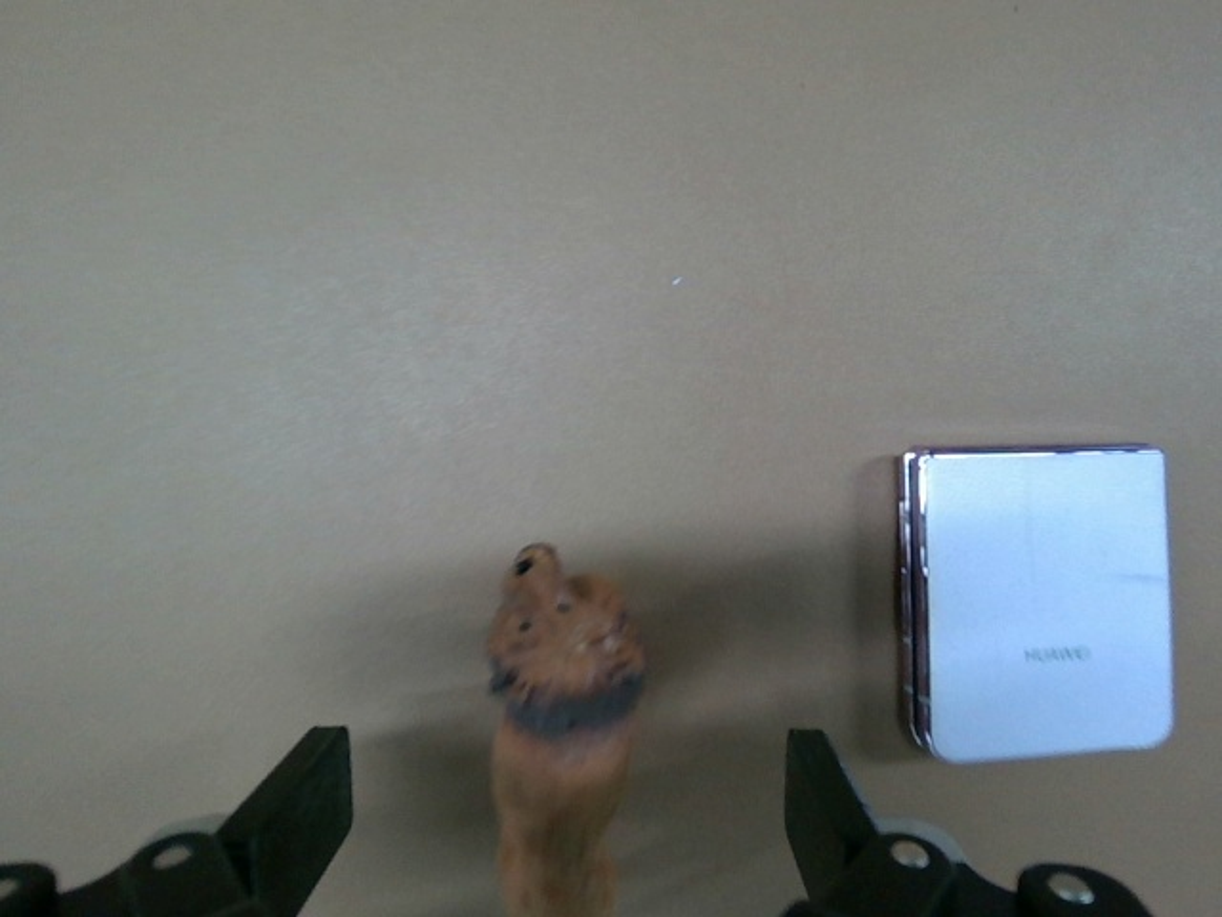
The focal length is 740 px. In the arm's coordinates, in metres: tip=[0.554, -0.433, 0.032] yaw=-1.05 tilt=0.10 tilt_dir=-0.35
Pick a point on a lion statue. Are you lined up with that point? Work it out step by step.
Lion statue: at (558, 734)
Going straight down, the gripper lands at: (570, 746)
Gap right in the image ≈ -0.003 m
Gap up in the image ≈ 0.009 m
Image right, in the arm's axes = (cos(yaw), sin(yaw)) = (cos(-1.05), sin(-1.05)) = (0.498, -0.867)
Image up, in the arm's axes = (-sin(yaw), cos(yaw)) = (0.867, 0.498)
Move = gap right * image right + gap up * image up = -0.003 * (0.498, -0.867) + 0.009 * (0.867, 0.498) = (0.006, 0.007) m
New position = tip + move = (0.554, -0.433) + (0.006, 0.007) = (0.560, -0.426) m
Distance to move = sqrt(0.006^2 + 0.007^2) = 0.009 m
Lined up (within 0.02 m)? 0.009 < 0.02, so yes
